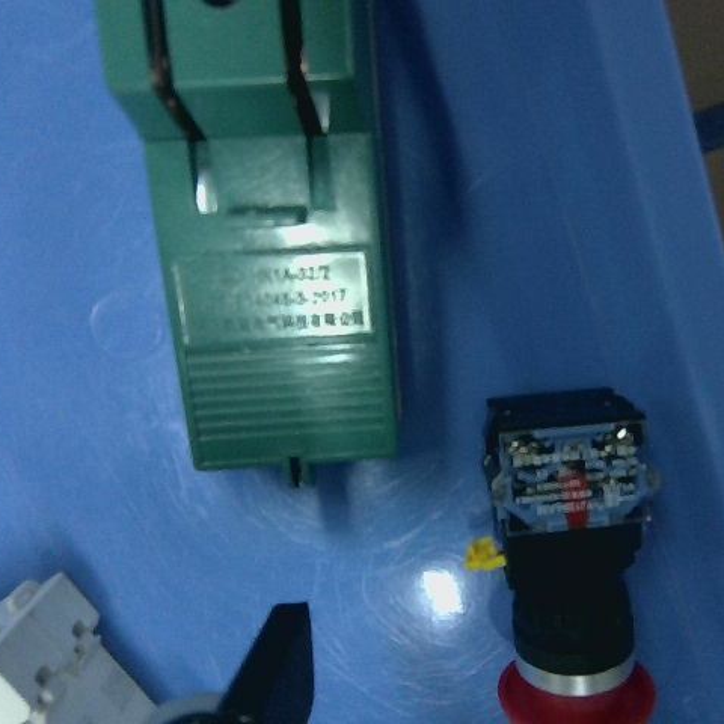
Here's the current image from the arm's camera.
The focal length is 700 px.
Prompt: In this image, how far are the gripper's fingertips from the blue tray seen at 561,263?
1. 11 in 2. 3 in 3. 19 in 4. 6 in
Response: 2

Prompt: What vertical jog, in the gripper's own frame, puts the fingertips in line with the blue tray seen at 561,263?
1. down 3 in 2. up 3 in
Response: 2

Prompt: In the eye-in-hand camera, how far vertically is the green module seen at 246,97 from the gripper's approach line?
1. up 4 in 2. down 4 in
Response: 1

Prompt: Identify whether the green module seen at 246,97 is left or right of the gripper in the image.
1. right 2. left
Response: 2

